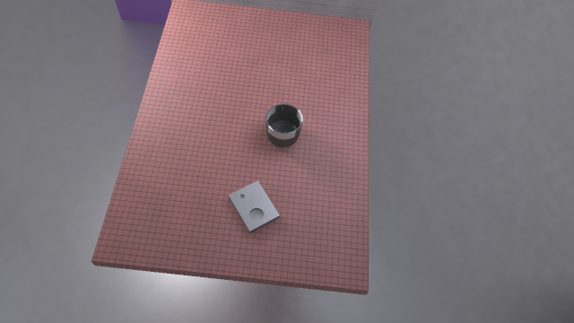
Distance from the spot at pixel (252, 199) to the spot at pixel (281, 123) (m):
0.223 m
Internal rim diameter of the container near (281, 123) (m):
0.080 m
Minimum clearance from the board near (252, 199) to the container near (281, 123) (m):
0.108 m
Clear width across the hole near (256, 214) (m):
0.031 m
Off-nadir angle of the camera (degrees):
30°
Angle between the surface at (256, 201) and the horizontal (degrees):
0°
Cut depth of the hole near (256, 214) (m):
0.008 m
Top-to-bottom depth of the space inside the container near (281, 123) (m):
0.060 m
